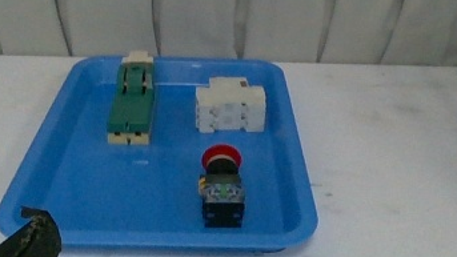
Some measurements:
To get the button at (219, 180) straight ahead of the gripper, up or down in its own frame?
down
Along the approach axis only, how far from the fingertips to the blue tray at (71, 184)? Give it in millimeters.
321 mm
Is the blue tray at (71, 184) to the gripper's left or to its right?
left
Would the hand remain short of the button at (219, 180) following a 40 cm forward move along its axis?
no
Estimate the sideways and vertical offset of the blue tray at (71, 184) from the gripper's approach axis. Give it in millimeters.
144 mm to the left and 241 mm down
